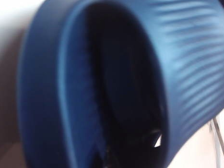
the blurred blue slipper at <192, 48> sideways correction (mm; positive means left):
-52
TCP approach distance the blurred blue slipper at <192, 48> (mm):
29
